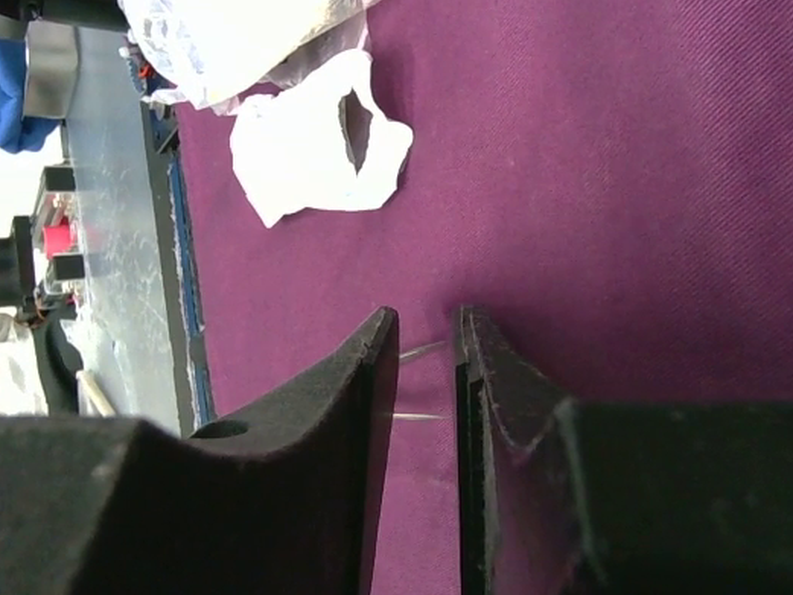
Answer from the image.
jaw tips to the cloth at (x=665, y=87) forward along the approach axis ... 0.8 cm
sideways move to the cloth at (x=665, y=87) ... right: 4.6 cm
